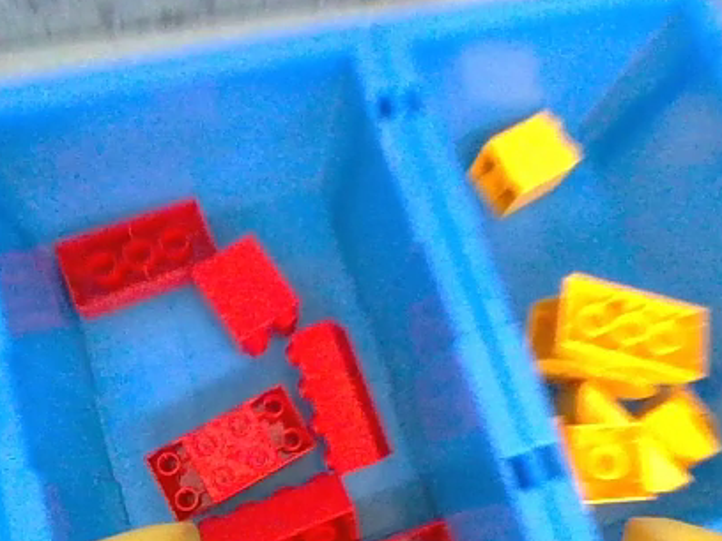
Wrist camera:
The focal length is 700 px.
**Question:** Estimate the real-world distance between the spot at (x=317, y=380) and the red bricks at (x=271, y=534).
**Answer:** 2.5 in

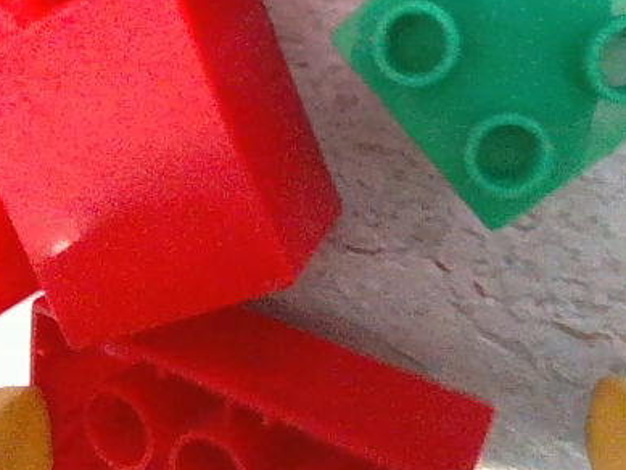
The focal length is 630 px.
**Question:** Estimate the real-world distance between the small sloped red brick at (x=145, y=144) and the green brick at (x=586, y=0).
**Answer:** 2.0 in

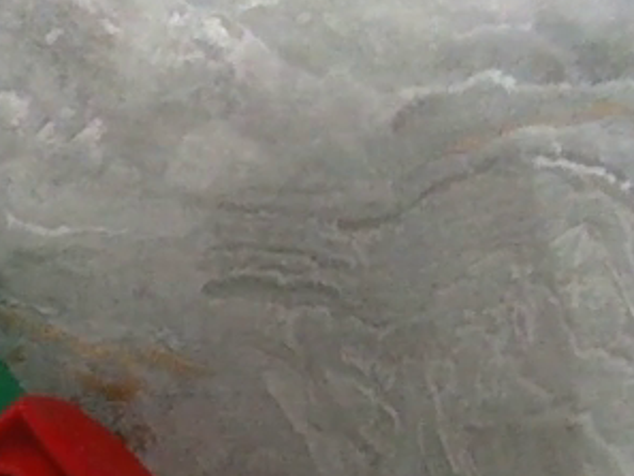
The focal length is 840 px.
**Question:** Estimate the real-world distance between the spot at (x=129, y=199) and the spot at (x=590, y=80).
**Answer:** 2.3 in

